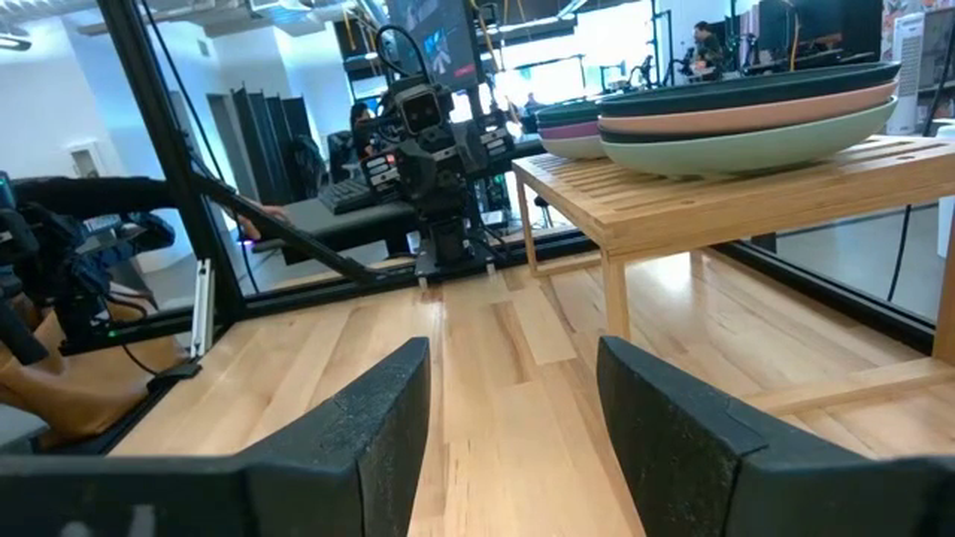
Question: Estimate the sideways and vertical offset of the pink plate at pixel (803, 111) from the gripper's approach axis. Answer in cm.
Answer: Shift 18 cm to the right and 5 cm up.

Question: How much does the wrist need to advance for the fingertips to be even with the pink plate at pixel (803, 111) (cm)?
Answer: Around 20 cm to go.

